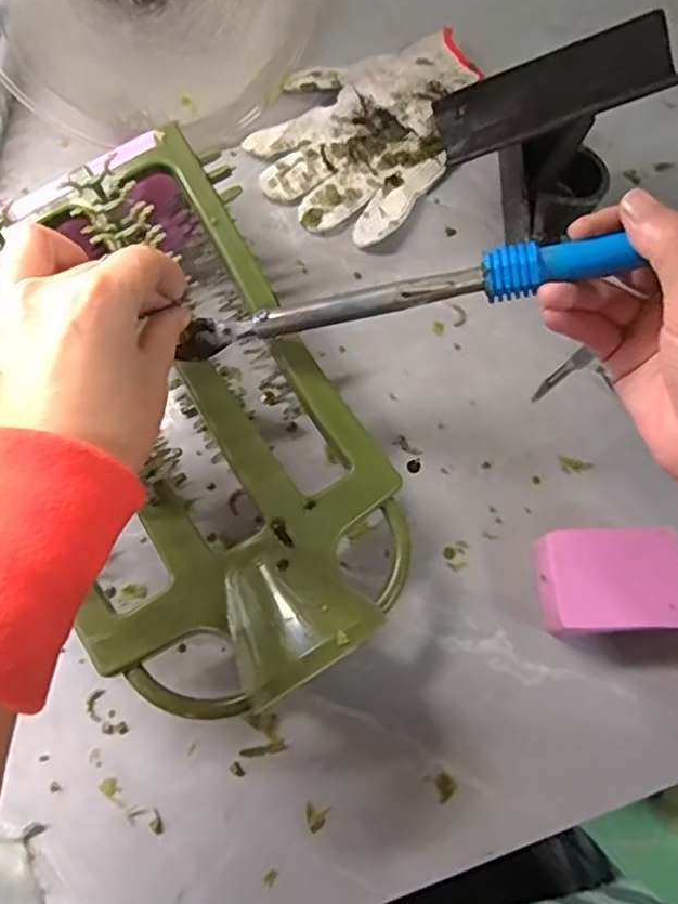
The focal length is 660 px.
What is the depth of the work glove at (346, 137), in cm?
49.6
